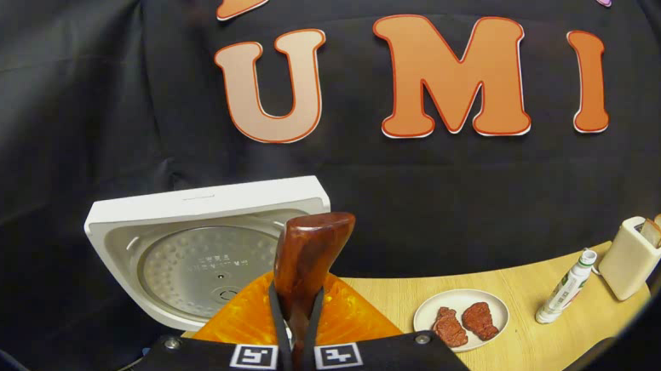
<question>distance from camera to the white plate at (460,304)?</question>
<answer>0.497 m</answer>
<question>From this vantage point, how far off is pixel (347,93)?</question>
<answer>0.588 m</answer>
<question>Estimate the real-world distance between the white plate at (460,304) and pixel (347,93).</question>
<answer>0.599 m</answer>
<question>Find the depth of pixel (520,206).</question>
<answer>0.586 m</answer>
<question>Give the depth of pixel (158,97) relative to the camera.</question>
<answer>0.695 m</answer>
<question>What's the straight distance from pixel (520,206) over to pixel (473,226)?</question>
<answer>0.143 m</answer>
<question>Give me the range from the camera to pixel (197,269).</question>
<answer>0.252 m</answer>
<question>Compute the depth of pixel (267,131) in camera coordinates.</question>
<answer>0.680 m</answer>
